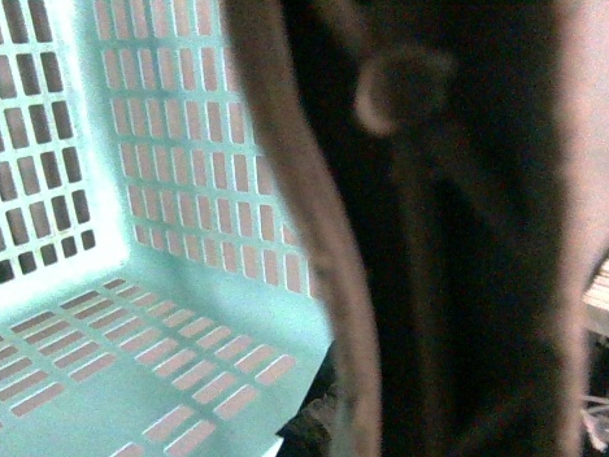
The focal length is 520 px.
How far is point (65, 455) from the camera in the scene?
217 millimetres

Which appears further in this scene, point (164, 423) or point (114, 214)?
point (114, 214)

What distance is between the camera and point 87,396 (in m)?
0.245

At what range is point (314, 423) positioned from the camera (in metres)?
0.090

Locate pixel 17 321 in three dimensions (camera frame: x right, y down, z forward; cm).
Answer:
(-16.0, 5.2, 28.9)

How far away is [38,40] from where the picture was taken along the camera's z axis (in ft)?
0.923

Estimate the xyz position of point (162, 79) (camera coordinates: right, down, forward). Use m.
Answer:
(-0.076, -0.079, 0.282)

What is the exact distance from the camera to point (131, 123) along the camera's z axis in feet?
0.995

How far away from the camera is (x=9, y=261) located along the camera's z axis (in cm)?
29.4

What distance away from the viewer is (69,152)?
1.005 feet

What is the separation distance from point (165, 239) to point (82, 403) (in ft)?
0.369

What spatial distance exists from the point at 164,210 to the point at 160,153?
0.116 ft

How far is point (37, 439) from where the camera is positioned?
222 millimetres

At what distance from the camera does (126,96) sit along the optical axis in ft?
0.978

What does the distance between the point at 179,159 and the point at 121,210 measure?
0.063 metres

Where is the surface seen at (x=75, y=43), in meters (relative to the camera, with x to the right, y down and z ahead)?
(-0.126, -0.102, 0.292)

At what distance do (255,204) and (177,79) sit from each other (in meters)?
0.077

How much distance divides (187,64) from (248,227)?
0.090 metres
